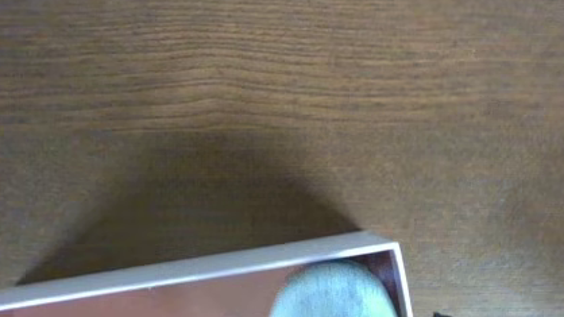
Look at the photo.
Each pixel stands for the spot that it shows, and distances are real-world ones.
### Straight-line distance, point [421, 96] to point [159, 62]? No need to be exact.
around 15 centimetres

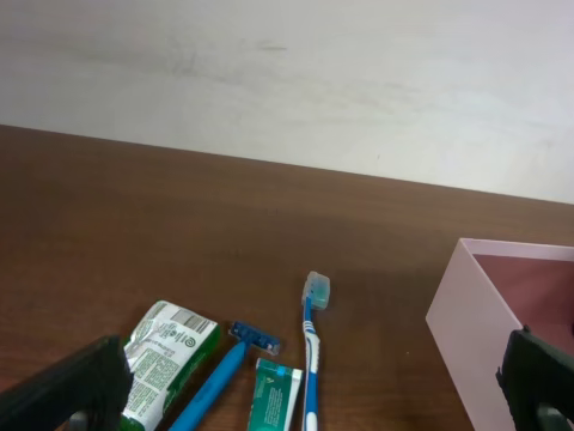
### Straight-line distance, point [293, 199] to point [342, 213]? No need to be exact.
around 7 centimetres

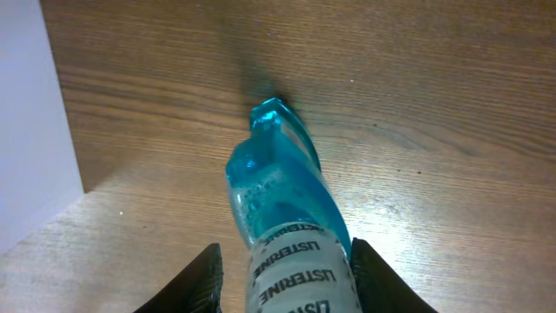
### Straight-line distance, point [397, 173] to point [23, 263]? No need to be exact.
around 37 centimetres

